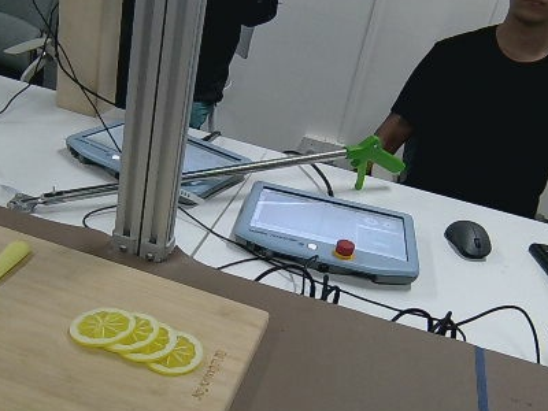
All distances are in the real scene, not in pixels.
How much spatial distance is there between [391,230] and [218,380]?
2.011ft

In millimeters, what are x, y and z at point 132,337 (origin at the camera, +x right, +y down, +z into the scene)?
(-129, 120, 567)

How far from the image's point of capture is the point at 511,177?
1.705 meters

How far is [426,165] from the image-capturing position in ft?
5.866

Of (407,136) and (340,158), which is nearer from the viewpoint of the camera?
(340,158)

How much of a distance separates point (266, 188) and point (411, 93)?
781 mm

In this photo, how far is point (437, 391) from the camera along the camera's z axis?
2.063 ft

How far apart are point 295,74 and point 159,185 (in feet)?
6.548

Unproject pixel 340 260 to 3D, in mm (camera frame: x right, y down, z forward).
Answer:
(102, 85, 968)

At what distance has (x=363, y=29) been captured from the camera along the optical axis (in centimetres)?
247.2

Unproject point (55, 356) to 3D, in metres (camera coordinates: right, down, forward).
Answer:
(-0.190, 0.131, 0.541)

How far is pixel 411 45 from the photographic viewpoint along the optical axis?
2.457 meters

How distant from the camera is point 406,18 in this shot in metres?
2.424

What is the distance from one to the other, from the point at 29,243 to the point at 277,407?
0.328 m

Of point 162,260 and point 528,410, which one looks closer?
point 528,410

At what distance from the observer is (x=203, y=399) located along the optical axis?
530 millimetres

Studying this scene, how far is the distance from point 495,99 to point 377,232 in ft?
2.512

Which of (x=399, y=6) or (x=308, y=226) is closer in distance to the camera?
(x=308, y=226)

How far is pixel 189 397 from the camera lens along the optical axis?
0.528 meters

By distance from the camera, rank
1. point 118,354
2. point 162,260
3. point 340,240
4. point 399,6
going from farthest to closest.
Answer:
1. point 399,6
2. point 340,240
3. point 162,260
4. point 118,354

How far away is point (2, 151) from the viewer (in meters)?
1.149

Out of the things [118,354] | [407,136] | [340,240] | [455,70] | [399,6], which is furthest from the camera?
[399,6]

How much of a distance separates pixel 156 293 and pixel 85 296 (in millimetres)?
71
